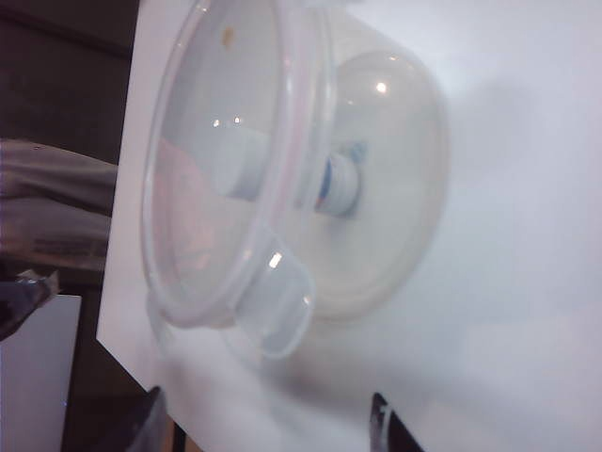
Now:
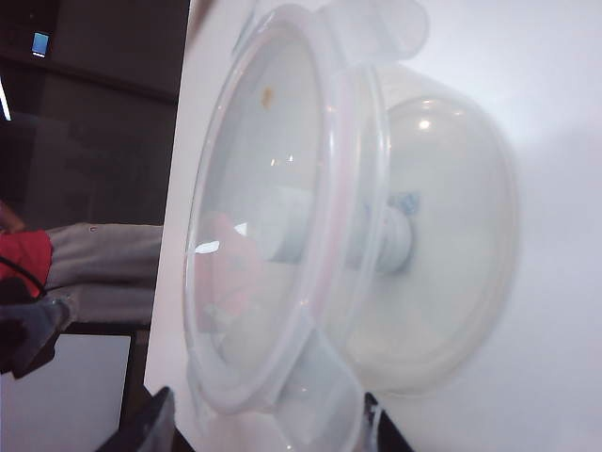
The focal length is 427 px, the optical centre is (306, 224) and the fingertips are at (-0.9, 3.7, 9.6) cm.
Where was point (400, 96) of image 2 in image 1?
[354, 50]
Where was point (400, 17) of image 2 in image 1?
out of view
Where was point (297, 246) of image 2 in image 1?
[253, 182]
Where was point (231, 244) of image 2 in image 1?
[192, 178]
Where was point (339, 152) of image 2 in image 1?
[295, 91]
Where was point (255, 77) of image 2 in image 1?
[216, 17]
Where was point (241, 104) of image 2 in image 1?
[201, 45]
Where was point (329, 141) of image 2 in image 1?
[286, 81]
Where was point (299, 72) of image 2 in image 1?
[259, 15]
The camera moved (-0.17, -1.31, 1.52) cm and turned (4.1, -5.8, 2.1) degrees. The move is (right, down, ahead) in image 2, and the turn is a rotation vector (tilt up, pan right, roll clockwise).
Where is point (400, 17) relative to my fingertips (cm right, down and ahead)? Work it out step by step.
Same point in image 1: out of view, so can't triangulate
Depth by eye ≈ 23.1 cm
Right of the camera = (x − centre x) × depth / focal length = (400 − 306) × 23.1 / 427 = 5.1 cm
Down from the camera = (y − centre y) × depth / focal length = (17 − 224) × 23.1 / 427 = -11.2 cm
From the fingertips = (right, down, depth) − fingertips = (5.1, -11.2, 23.1) − (-0.9, 3.7, 9.6) = (6.0, -14.9, 13.5) cm
Between the fingers? no
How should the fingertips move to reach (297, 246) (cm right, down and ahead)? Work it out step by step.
Same point in image 1: (253, 182)
Lens distortion: small
With the camera's turn undone = (253, 182) rotated by (-4.1, 5.8, -2.1) degrees = (296, 214)
Parallax in y = 214 − 246 = -32 px
Pixels from centre = 214 − 224 = -10 px
Depth = (focal length × move down − pixels from centre × move ahead) / parallax = (427 × (-1.31) − (-10) × 1.52) / (-32) = (-559.37 − (-15.2)) / (-32) = -544.17 / (-32) = 17.0 cm
Right of the camera = (x − centre x) × depth / focal length = (297 − 306) × 17.0 / 427 = -0.4 cm
Down from the camera = (y − centre y) × depth / focal length = (246 − 224) × 17.0 / 427 = 0.9 cm
From the fingertips = (right, down, depth) − fingertips = (-0.4, 0.9, 17.0) − (-0.9, 3.7, 9.6) = (0.5, -2.8, 7.4) cm
Between the fingers? no
